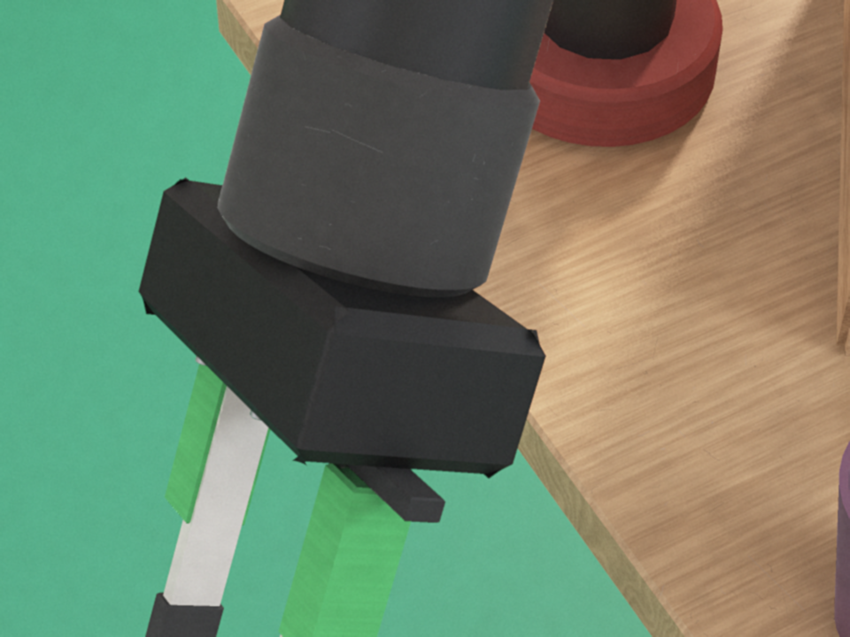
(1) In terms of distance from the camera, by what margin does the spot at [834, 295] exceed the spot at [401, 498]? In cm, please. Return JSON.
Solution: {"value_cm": 39.0}
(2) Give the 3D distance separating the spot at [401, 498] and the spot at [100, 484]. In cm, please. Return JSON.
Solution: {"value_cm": 109.9}
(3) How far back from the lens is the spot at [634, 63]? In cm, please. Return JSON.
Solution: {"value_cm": 88.8}
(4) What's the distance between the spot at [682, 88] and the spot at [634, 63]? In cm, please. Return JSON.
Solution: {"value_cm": 2.3}
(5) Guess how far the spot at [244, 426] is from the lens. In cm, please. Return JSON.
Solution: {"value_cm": 54.0}
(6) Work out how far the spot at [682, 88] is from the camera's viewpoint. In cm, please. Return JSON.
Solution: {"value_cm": 88.7}
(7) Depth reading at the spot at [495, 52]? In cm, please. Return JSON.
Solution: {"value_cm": 46.5}
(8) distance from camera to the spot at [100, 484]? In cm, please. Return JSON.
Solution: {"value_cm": 153.2}
